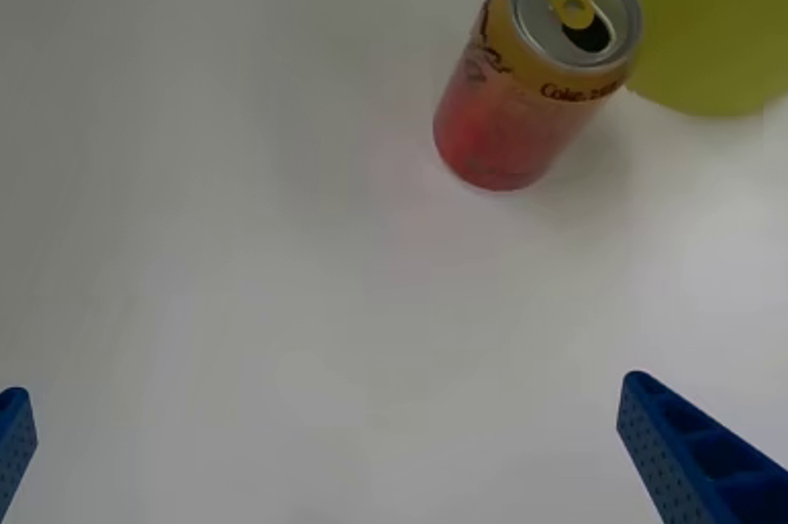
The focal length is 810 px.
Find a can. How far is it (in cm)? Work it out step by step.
Location: (542, 54)
Edges: (468, 43), (604, 103)
Span in pixels = sqrt((604 - 468)^2 + (103 - 43)^2) = 149 px
Actual span ≈ 6.0 cm
Distance = focal length * actual span / span in pixels = 810 * 6.0 / 149 = 32.6 cm
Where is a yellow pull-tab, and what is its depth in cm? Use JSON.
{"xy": [572, 5], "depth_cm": 30.5}
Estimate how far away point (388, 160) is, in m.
0.401
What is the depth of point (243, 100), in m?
0.402
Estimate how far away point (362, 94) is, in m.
0.414
